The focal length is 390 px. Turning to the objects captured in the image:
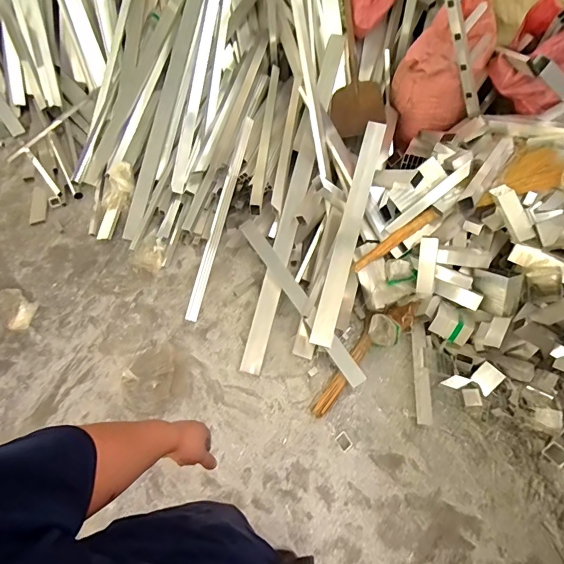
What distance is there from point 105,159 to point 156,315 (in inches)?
39.55

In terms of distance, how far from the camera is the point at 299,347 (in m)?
1.576

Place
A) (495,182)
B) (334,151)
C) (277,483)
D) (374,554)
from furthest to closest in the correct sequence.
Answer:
1. (334,151)
2. (495,182)
3. (277,483)
4. (374,554)

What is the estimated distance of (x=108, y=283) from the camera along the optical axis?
73.54 inches

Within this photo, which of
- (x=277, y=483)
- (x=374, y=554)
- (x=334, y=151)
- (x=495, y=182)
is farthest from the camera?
(x=334, y=151)

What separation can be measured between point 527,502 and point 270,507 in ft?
2.719

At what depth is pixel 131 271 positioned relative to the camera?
188.3 centimetres

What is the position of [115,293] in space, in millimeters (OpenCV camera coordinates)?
(-782, 53, 1830)

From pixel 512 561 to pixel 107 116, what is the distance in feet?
8.865

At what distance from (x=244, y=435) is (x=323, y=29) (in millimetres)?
2082

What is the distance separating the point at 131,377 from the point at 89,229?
91.4cm

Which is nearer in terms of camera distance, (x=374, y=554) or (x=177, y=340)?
(x=374, y=554)

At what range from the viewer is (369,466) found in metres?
1.341

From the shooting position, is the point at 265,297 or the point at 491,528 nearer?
the point at 491,528

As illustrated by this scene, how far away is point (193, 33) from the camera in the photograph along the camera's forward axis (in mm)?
2124

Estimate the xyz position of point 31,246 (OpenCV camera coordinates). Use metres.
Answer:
(-1.307, -0.183, 2.037)

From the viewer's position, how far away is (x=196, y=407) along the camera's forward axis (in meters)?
1.507

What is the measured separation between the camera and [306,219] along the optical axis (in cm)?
172.6

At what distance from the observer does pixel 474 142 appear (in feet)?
5.765

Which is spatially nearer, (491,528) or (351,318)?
(491,528)

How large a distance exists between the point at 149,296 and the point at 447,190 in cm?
136.7

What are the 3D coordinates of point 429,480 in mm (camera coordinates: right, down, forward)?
(495, 664, 1308)

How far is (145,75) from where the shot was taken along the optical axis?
2248 mm
